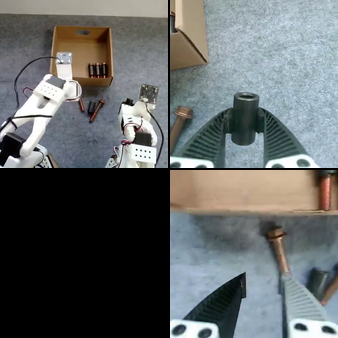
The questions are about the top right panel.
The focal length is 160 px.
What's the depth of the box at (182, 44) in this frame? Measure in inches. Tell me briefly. Seen from the camera, the box at (182, 44) lies at a depth of 5.9 inches.
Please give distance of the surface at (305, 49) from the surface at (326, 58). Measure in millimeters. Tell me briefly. The Euclidean distance from the surface at (305, 49) to the surface at (326, 58) measures 26 millimeters.
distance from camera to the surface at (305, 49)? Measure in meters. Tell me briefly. Relative to the camera, the surface at (305, 49) sits at a depth of 0.187 meters.
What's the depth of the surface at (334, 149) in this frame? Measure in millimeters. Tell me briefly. The range from the camera to the surface at (334, 149) is 152 millimeters.
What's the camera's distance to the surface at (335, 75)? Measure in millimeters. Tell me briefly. The surface at (335, 75) sits 174 millimeters from the camera.
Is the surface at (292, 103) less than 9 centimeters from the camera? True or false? false
